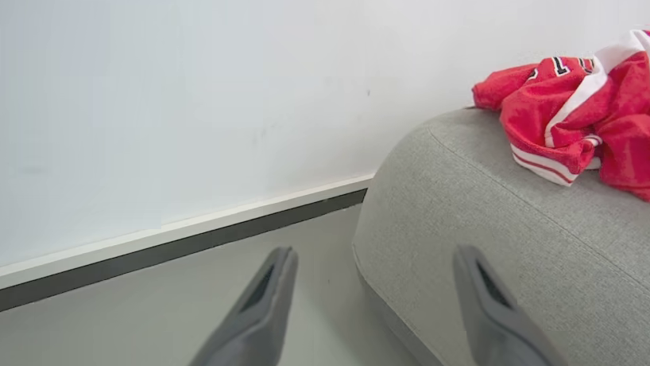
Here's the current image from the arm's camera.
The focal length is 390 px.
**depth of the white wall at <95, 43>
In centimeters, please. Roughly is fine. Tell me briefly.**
44 cm from the camera.

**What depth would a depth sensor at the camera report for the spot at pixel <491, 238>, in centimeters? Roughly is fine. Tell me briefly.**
Roughly 36 cm.

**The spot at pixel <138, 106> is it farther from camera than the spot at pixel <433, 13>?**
No

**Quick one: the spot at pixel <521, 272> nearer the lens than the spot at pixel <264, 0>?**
Yes

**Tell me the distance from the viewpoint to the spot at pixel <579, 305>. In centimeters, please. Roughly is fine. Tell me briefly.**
Depth: 30 cm.

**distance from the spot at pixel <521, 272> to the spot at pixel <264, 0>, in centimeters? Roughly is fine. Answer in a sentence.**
I'd say 44 cm.

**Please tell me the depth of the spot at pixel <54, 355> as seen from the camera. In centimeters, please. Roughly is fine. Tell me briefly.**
49 cm, roughly.

